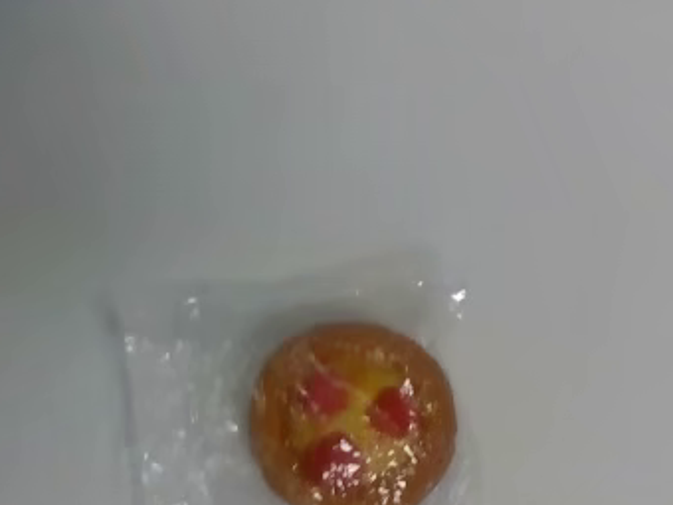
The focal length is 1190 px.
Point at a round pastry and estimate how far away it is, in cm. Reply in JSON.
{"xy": [355, 422], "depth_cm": 41.1}
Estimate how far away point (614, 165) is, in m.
0.461
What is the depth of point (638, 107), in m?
0.466
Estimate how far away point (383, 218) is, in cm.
46.1
